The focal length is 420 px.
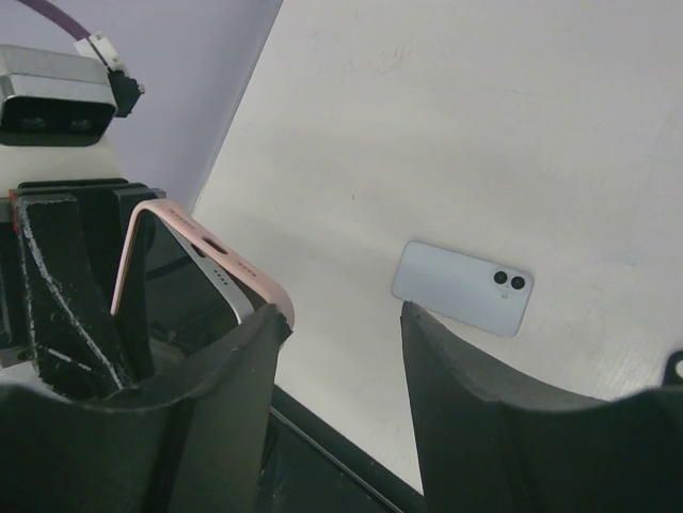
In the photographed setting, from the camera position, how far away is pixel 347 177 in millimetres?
561

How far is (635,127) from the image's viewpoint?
1.304 feet

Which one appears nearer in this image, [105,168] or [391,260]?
[105,168]

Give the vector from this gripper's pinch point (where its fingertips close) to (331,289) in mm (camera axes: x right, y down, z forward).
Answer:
(-13, 18, 392)

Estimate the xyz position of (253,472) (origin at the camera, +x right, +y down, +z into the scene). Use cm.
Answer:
(-2.3, 5.5, 10.8)

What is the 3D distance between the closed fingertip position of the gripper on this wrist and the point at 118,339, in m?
0.111

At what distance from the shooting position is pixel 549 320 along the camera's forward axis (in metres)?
0.407

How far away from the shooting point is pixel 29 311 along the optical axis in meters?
0.194

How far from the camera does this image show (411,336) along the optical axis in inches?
4.87

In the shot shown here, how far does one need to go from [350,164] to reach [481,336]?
11.01 inches

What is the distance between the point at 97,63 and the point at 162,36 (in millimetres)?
553

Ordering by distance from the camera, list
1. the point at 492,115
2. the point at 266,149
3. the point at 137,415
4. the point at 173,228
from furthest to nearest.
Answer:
the point at 266,149
the point at 492,115
the point at 173,228
the point at 137,415

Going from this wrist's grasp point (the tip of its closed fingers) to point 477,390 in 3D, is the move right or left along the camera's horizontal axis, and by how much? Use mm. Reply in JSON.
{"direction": "right", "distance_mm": 25}

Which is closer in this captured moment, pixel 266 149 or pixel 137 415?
pixel 137 415

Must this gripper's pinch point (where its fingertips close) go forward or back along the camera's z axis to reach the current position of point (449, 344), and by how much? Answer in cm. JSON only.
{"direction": "back", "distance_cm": 4.8}

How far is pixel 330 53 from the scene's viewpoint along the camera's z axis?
61.9 cm

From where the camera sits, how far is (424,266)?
479mm

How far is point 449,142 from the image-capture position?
1.621 feet

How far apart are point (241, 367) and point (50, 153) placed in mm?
170

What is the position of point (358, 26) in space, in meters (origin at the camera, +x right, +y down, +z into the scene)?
(0.022, -0.342, 0.601)

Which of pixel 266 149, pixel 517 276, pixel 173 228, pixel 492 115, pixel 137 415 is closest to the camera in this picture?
pixel 137 415

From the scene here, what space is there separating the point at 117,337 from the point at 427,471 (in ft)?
0.501

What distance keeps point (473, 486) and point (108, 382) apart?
17.8 centimetres

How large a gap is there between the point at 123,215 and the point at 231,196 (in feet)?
1.568

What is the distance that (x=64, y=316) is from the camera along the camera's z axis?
0.606ft

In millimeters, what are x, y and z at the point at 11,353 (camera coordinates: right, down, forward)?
(-167, 46, 208)

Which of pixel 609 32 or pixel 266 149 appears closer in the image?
pixel 609 32
